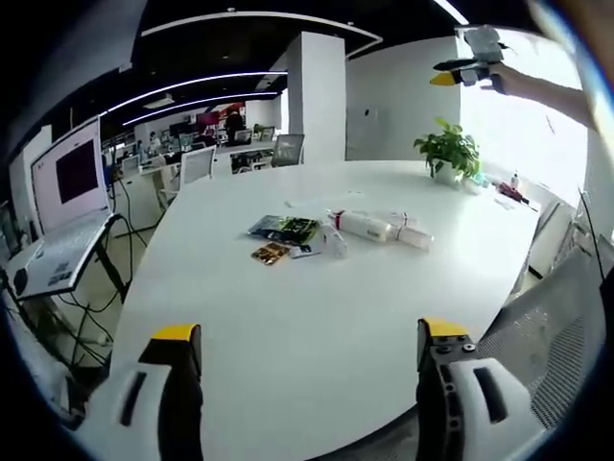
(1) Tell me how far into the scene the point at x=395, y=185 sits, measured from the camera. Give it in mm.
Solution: 816 millimetres.
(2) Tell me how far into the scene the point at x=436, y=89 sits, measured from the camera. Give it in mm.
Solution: 1835 millimetres.
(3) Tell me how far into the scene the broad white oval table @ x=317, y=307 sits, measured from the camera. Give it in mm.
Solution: 288 millimetres.
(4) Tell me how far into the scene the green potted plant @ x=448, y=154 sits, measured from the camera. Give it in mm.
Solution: 802 millimetres.
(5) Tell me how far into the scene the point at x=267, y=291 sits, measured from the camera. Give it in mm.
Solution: 318 millimetres.
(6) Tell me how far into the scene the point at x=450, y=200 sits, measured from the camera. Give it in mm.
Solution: 690 millimetres.
